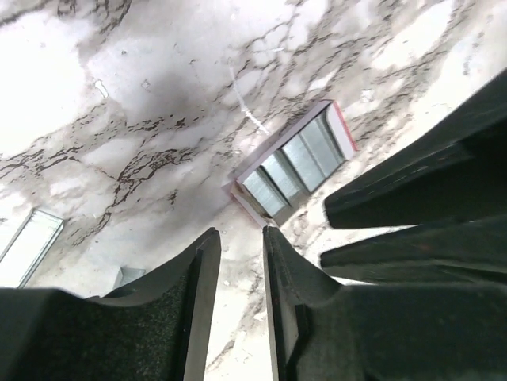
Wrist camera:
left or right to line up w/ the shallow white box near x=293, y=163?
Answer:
right
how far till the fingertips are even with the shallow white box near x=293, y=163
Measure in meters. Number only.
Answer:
0.041
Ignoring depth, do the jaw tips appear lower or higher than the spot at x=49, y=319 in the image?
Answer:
higher
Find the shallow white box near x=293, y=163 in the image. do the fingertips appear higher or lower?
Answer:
lower
